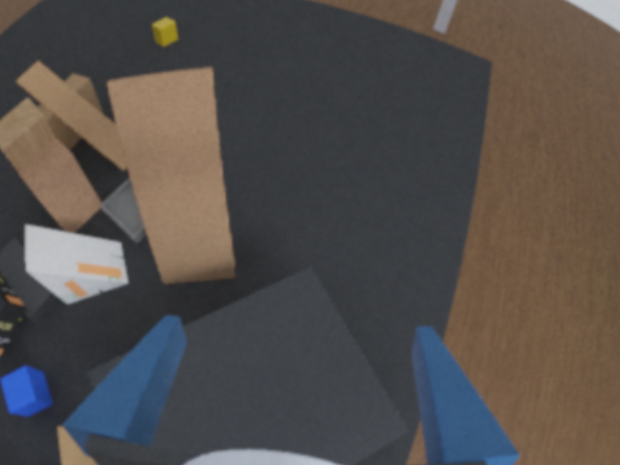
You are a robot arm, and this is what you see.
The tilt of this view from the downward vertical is 30°.
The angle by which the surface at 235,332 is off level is 0°.
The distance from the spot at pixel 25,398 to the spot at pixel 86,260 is 0.158 meters.
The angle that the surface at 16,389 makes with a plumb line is 90°.
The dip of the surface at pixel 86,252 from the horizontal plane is 49°.
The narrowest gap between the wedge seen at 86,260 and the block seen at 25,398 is 0.082 meters.
